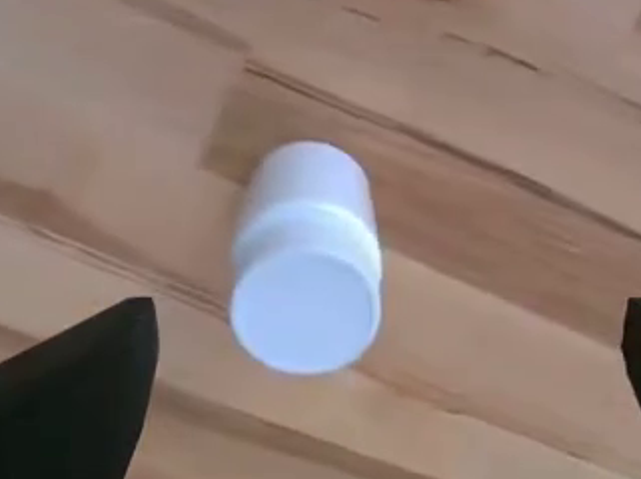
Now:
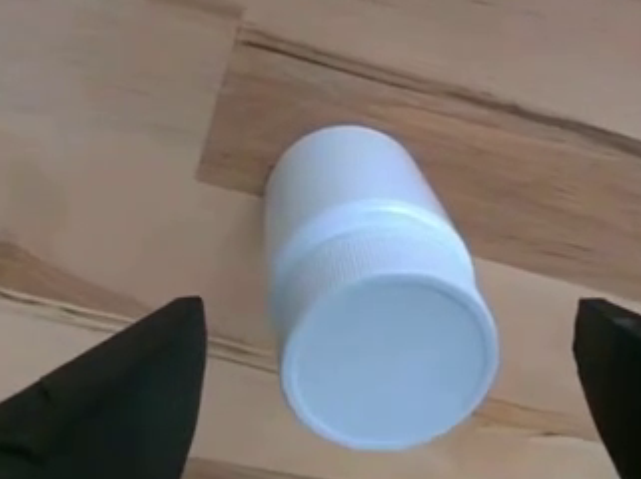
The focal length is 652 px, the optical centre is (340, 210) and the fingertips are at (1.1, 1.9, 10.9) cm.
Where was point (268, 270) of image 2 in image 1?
[233, 240]
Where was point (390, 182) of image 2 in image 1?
[335, 188]
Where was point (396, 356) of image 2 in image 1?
[308, 306]
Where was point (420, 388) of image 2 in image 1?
[323, 332]
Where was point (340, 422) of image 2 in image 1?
[263, 344]
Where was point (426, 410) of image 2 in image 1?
[326, 348]
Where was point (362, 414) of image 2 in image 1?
[279, 341]
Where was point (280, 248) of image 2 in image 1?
[245, 225]
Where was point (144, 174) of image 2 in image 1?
[157, 156]
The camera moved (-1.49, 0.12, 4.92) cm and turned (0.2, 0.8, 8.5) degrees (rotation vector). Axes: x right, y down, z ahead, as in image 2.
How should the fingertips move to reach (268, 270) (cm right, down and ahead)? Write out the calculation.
In image 1: (233, 240)
Lens distortion: small
With the camera's turn undone = (233, 240) rotated by (-0.2, -0.8, -8.5) degrees = (229, 259)
Disparity in x = 229 − 268 = -39 px
Pixels from centre = 229 − 340 = -111 px
Depth = (focal length × move right − pixels from centre × move ahead) / disparity = (652 × (-1.49) − (-111) × 4.92) / (-39) = (-971.48 − (-546.12)) / (-39) = -425.36 / (-39) = 10.9 cm
Right of the camera = (x − centre x) × depth / focal length = (268 − 340) × 10.9 / 652 = -1.2 cm
Down from the camera = (y − centre y) × depth / focal length = (270 − 210) × 10.9 / 652 = 1.0 cm
Offset = (right, down, depth) − fingertips = (-1.2, 1.0, 10.9) − (1.1, 1.9, 10.9) = (-2.3, -0.9, 0.0) cm
Between the fingers? maybe
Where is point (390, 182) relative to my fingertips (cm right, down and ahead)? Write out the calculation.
In image 1: (335, 188)
Lens distortion: small
With the camera's turn undone = (335, 188) rotated by (-0.2, -0.8, -8.5) degrees = (323, 192)
Disparity in x = 323 − 390 = -67 px
Pixels from centre = 323 − 340 = -17 px
Depth = (focal length × move right − pixels from centre × move ahead) / disparity = (652 × (-1.49) − (-17) × 4.92) / (-67) = (-971.48 − (-83.64)) / (-67) = -887.84 / (-67) = 13.3 cm
Right of the camera = (x − centre x) × depth / focal length = (390 − 340) × 13.3 / 652 = 1.0 cm
Down from the camera = (y − centre y) × depth / focal length = (182 − 210) × 13.3 / 652 = -0.6 cm
Offset = (right, down, depth) − fingertips = (1.0, -0.6, 13.3) − (1.1, 1.9, 10.9) = (-0.1, -2.5, 2.4) cm
Between the fingers? no
